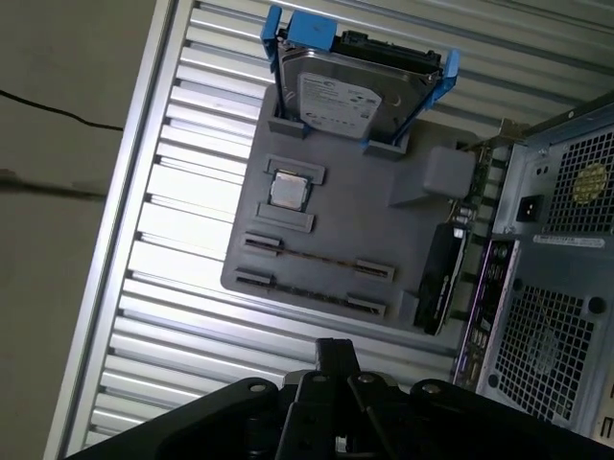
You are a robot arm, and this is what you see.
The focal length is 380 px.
**Question:** Kindly provide the distance between the grey holder tray located at (384, 230) and the square processor chip located at (289, 190). [m] Tell me briefly.
**Answer:** I'd say 0.100 m.

**Question:** What's the z-distance of the square processor chip located at (289, 190) from the camera? [m] Tell me briefly.
**Answer:** Estimated at 0.360 m.

**Question:** Let me know the depth of the grey holder tray located at (384, 230). [m] Tell me briefly.
**Answer:** Estimated at 0.368 m.

**Question:** Depth-wise, how much farther is the spot at (406, 18) than the hard drive located at (350, 90)? [m] Tell me briefly.
**Answer:** About 0.115 m further away.

**Question:** What's the camera depth reading for the spot at (110, 89)? [m] Tell me briefly.
**Answer:** Around 1.053 m.

**Question:** Which of the two, the spot at (227, 318) or the spot at (451, 222), is further from the camera? Tell me briefly.
**Answer:** The spot at (227, 318) is further away.

**Question:** ok so the spot at (67, 126) and the spot at (475, 141), which one is further away from the camera in this shot
Tell me briefly.
**Answer:** Farther: the spot at (67, 126)

